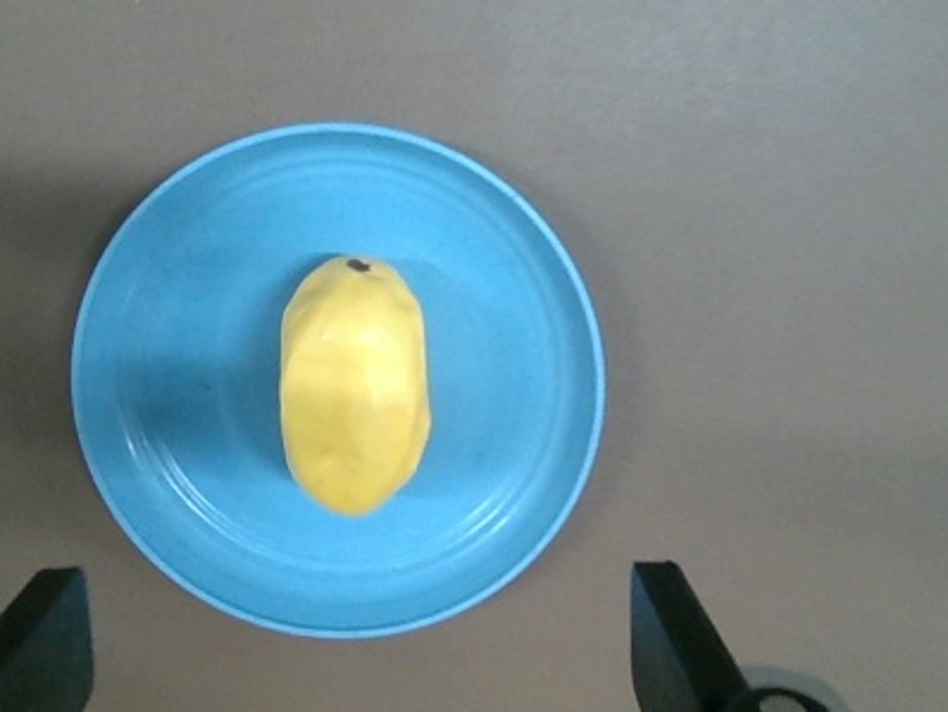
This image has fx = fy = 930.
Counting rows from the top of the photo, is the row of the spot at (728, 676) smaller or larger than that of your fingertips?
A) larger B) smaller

A) larger

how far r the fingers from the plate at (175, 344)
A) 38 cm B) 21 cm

B) 21 cm

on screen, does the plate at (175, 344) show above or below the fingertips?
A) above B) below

A) above

